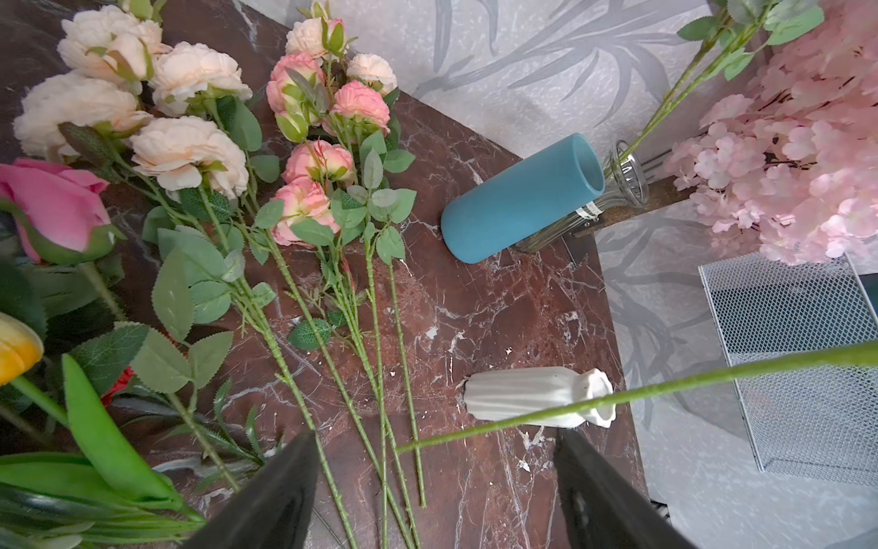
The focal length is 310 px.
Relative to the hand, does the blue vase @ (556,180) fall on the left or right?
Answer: right
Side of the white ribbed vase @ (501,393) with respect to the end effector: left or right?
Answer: right
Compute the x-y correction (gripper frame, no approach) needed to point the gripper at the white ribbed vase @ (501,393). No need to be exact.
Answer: 0.08 m to the right, then 0.21 m down
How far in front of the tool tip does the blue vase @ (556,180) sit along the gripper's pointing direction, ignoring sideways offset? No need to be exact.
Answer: 0.28 m
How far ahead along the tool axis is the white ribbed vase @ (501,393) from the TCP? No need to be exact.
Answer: 0.21 m
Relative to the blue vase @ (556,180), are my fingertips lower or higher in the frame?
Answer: lower
